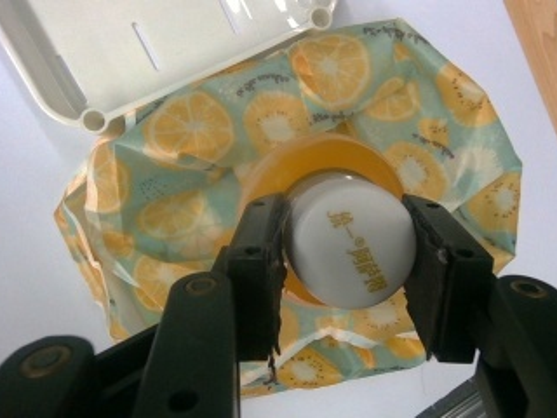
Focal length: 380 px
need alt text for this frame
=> A black gripper around a white-topped object with gold lettering, over a teal fruit-print sheet or bag.
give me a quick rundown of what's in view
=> A black two-finger gripper is around a round white object with gold Chinese characters on top, above something round and orange. Beneath them is a teal sheet or bag printed with orange and kiwi slices, lying on a white surface. Part of a white plastic tray shows at the top left.
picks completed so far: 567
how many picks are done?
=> 567 picks have been completed so far.
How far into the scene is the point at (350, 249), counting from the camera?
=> 0.089 meters
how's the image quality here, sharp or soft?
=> A bit soft and grainy
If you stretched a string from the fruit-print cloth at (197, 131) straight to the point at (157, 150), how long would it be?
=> 0.023 meters
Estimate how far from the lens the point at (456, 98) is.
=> 0.232 meters
